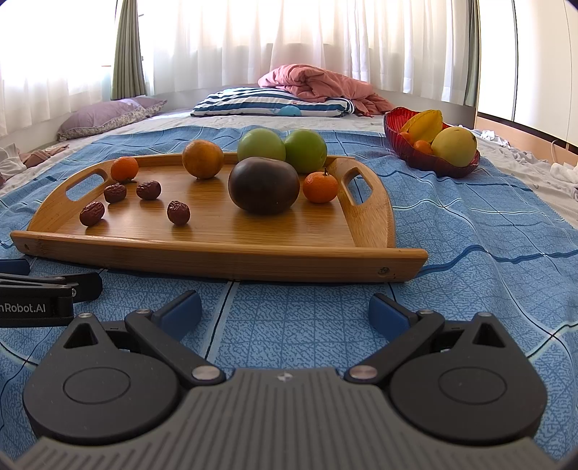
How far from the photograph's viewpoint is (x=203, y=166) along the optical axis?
1.012ft

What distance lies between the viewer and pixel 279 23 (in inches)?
50.83

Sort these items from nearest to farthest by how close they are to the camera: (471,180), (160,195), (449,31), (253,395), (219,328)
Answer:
(253,395)
(219,328)
(160,195)
(471,180)
(449,31)

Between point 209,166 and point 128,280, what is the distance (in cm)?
18.2

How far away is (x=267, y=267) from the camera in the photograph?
17.0 centimetres

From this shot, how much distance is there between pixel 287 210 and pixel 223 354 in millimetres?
159

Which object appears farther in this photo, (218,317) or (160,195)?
(160,195)

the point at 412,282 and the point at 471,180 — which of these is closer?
the point at 412,282

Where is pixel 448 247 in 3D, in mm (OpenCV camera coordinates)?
(144, 16, 208)

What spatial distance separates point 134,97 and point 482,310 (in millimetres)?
1904

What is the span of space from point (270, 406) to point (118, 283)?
6.67 inches

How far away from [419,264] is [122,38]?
6.313 ft

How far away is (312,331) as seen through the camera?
14.1 centimetres

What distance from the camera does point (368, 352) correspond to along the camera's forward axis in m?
0.126

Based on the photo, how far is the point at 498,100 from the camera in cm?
101.6

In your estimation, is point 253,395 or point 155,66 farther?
point 155,66

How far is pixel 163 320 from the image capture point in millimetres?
93

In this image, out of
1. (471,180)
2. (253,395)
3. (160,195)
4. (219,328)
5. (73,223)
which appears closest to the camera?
(253,395)

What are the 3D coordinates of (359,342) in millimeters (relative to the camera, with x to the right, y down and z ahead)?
(40, 61, 132)

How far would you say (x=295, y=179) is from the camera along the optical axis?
9.42 inches

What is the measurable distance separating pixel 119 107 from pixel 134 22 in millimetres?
665

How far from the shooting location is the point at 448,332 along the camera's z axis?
7.3 cm

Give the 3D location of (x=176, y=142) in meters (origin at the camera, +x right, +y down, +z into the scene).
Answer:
(-0.228, -0.183, 0.512)
